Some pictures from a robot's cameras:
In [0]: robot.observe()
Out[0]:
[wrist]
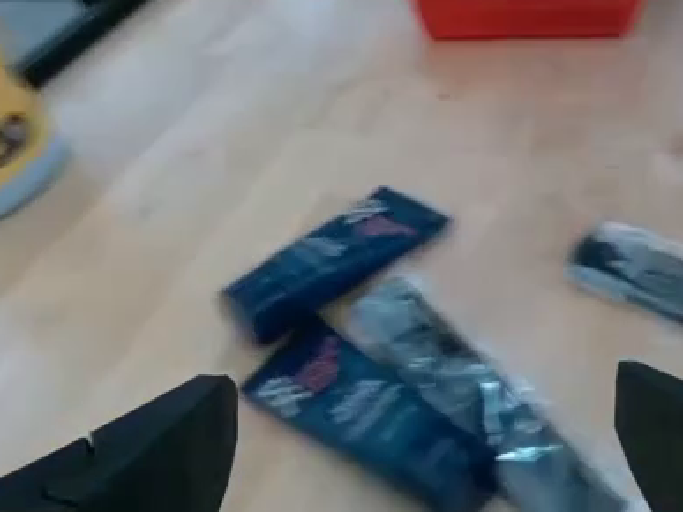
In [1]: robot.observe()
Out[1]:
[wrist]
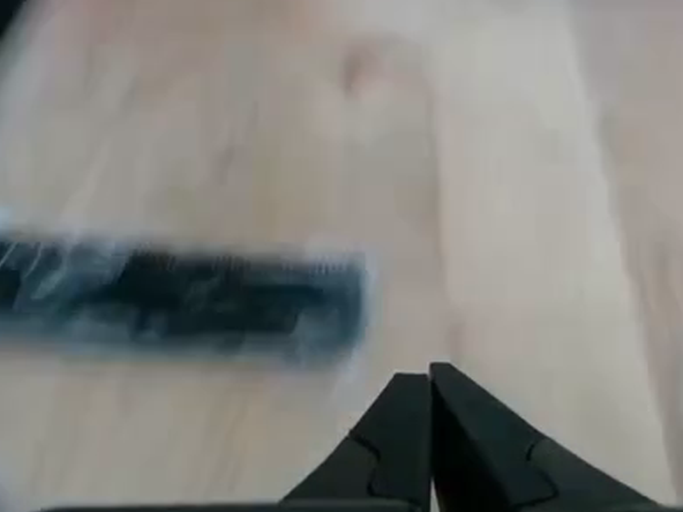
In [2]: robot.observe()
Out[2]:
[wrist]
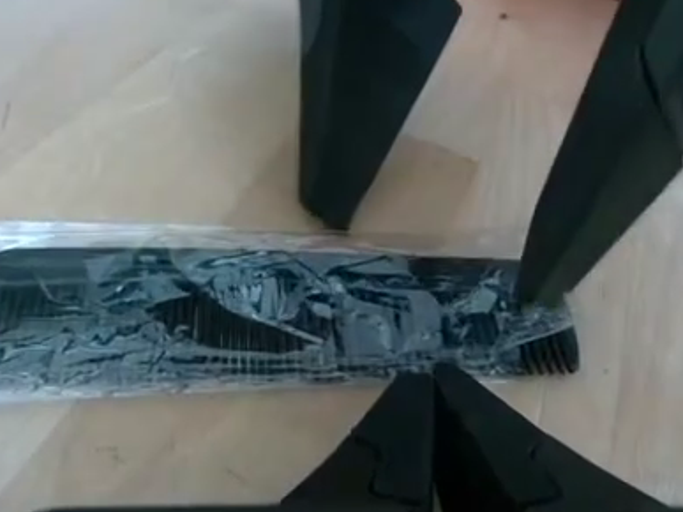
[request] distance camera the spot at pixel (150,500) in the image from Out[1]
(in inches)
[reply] 4.6 inches.
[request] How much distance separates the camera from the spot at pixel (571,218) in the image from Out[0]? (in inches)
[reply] 9.7 inches.
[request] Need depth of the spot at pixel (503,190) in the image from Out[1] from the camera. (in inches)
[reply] 5.9 inches.
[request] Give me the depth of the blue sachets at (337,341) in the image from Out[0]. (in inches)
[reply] 8.8 inches.
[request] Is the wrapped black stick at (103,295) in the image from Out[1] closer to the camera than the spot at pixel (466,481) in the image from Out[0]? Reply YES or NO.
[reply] YES.
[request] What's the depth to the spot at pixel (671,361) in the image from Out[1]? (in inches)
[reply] 4.9 inches.
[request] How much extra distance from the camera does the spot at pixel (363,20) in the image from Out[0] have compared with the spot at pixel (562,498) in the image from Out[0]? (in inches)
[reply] 9.9 inches.
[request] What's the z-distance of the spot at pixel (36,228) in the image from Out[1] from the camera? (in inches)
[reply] 5.9 inches.
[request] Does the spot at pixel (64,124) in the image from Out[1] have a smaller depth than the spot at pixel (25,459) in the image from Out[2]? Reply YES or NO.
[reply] NO.
